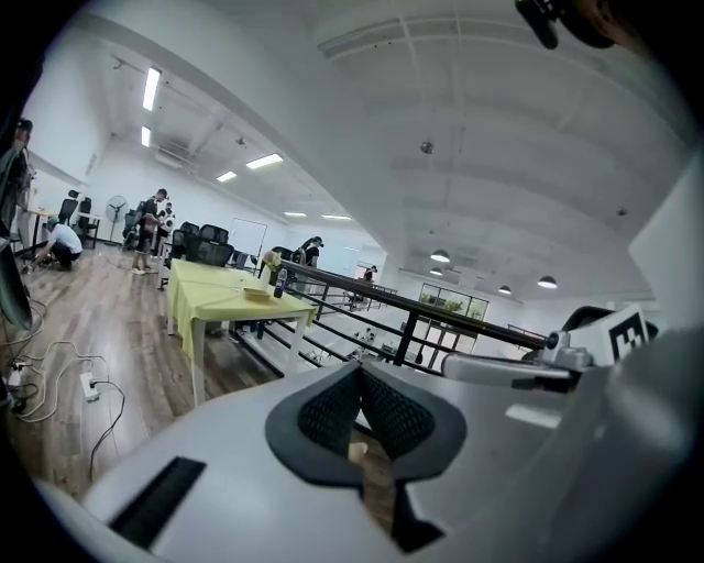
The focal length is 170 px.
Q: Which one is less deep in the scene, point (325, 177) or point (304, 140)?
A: Point (304, 140).
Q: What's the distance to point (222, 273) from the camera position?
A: ~1.27 meters.
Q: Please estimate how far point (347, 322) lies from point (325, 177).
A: ~2.77 meters.
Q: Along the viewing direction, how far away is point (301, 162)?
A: ~1.61 meters.
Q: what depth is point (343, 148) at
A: ~1.81 meters.
